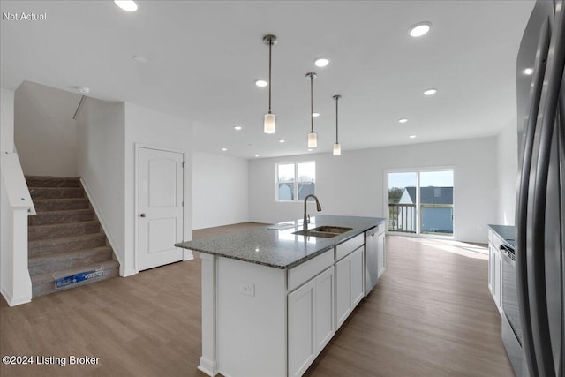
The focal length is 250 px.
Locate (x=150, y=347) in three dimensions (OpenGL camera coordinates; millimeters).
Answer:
(-1115, -1342, -2131)

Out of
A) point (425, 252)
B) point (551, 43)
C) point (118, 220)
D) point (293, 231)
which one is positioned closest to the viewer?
point (551, 43)

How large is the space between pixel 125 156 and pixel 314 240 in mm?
3265

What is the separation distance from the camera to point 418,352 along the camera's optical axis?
2092mm

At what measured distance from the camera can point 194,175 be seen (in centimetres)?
795

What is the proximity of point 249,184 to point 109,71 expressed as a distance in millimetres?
7452

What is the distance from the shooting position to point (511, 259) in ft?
6.03

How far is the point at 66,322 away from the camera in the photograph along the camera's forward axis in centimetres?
252

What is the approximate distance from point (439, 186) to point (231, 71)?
6.27 meters

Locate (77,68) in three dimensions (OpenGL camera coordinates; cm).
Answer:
(-229, 134, -281)

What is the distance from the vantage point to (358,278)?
2795 mm

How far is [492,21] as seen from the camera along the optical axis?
1996mm

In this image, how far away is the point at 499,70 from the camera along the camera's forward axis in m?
2.78

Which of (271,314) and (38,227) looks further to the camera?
(38,227)

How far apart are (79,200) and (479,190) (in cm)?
867

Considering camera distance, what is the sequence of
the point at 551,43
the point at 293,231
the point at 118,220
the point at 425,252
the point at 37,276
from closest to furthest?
the point at 551,43 < the point at 293,231 < the point at 37,276 < the point at 118,220 < the point at 425,252

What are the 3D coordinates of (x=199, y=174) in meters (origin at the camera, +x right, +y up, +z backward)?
(-2.67, 0.46, -8.16)

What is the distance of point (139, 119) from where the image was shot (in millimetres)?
4027

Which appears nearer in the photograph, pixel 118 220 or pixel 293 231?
pixel 293 231

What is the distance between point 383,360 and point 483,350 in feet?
2.94

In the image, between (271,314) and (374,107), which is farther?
(374,107)

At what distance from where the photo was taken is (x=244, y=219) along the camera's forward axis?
10.0m

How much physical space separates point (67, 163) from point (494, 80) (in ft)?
26.8
